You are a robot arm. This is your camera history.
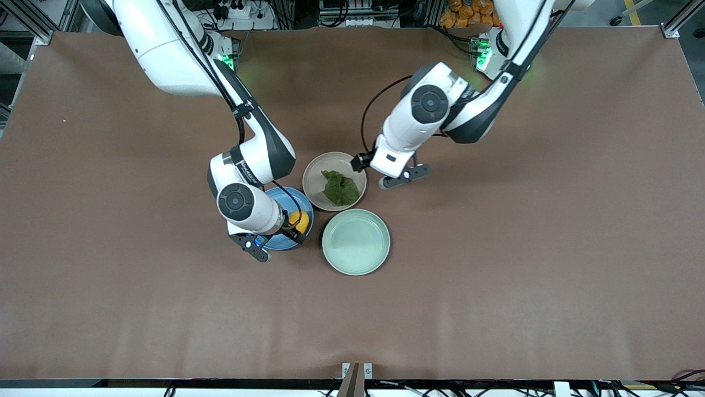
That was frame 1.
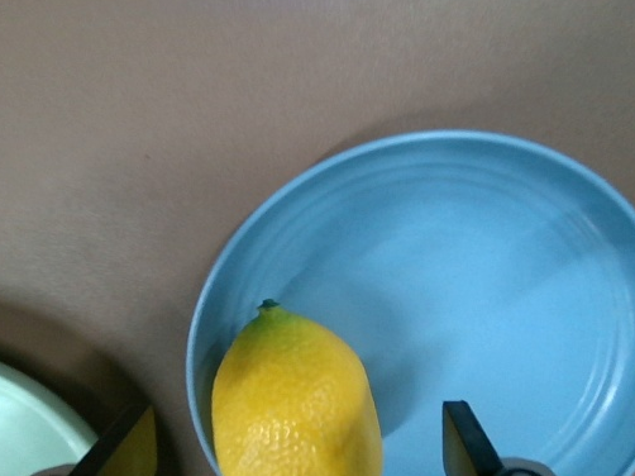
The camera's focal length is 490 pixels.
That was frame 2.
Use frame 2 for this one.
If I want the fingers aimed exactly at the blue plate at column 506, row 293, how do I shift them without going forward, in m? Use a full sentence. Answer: Lining up the fingers on the blue plate at column 506, row 293 means moving them 0.083 m to the right and 0.030 m up.
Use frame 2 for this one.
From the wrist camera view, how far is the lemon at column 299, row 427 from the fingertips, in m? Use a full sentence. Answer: From the fingertips, the distance to the lemon at column 299, row 427 comes to 0.007 m.
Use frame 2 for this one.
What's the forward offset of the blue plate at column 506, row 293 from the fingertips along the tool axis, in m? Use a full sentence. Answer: In the gripper's forward direction, the gap from the tips to the blue plate at column 506, row 293 measures 0.040 m.
